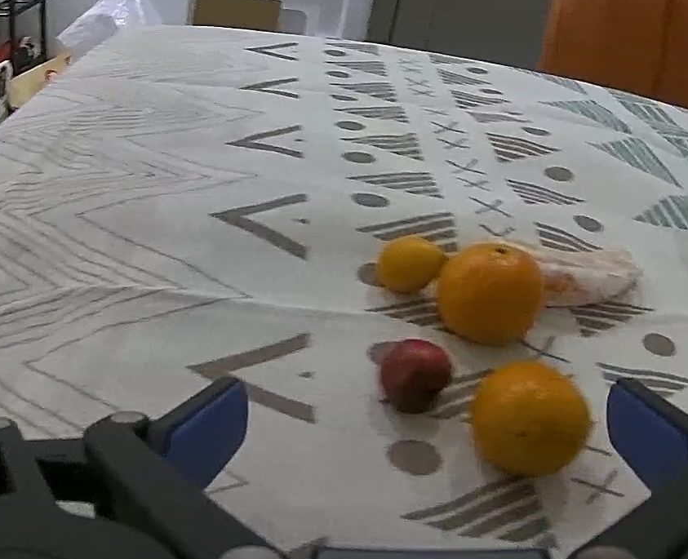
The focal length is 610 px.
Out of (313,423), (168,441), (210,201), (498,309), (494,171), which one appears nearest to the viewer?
(168,441)

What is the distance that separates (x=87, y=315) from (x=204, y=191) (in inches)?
3.73

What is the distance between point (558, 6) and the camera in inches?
25.93

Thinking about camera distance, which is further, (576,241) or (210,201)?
(576,241)

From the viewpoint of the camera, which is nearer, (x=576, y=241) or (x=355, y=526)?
(x=355, y=526)

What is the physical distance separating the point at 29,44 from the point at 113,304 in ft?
5.768

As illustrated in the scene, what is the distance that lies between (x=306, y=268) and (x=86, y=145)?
0.508 feet

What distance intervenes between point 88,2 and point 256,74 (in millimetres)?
1501

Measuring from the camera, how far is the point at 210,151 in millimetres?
320

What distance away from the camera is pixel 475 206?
303 millimetres

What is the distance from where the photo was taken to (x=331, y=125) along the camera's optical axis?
36.4 centimetres

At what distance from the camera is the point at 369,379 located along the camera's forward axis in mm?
215

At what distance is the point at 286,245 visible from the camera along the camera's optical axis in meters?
0.264

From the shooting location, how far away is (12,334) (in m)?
0.202

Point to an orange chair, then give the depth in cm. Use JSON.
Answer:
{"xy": [665, 24], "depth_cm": 74.2}

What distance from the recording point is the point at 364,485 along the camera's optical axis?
0.588 feet

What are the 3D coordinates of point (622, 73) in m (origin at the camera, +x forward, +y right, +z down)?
(0.740, 0.379, -0.284)

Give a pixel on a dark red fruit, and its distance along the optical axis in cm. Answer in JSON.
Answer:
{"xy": [414, 374], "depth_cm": 19.7}

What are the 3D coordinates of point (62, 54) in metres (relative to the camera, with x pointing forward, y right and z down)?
(1.572, -0.855, -0.640)

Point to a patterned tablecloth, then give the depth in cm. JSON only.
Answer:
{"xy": [110, 203], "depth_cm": 27.0}
